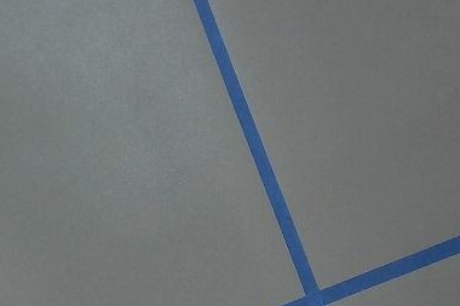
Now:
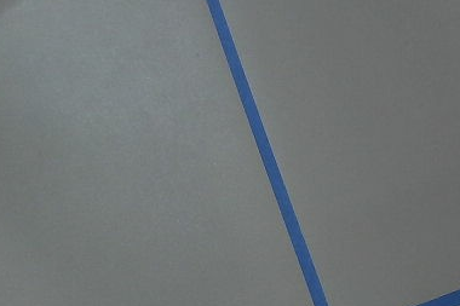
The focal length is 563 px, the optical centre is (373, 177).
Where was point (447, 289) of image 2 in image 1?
[436, 239]
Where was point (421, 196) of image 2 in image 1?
[408, 138]
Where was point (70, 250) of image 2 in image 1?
[27, 207]
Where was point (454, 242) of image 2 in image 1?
[444, 188]
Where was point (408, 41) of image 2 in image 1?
out of view
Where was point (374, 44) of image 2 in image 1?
out of view
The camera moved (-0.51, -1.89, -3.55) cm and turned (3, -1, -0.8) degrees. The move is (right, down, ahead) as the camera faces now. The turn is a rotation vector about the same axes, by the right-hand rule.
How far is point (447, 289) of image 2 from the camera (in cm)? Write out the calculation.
Same point in image 1: (436, 239)
Lens distortion: small
With the camera's turn undone = (436, 239) rotated by (-3, 1, 0.8) degrees = (445, 270)
Parallax in y = 270 - 289 = -19 px
Pixels from centre = 270 - 177 = 93 px
Depth = (focal length · move down - pixels from centre · move ahead) / parallax = (563 · (-1.89) - 93 · (-3.55)) / (-19) = (-1064.07 - (-330.15)) / (-19) = -733.92 / (-19) = 38.6 cm
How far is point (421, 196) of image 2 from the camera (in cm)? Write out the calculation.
Same point in image 1: (408, 138)
Lens distortion: small
With the camera's turn undone = (408, 138) rotated by (-3, 1, 0.8) degrees = (418, 168)
Parallax in y = 168 - 196 = -28 px
Pixels from centre = 168 - 177 = -9 px
Depth = (focal length · move down - pixels from centre · move ahead) / parallax = (563 · (-1.89) - (-9) · (-3.55)) / (-28) = (-1064.07 - 31.95) / (-28) = -1096.02 / (-28) = 39.1 cm
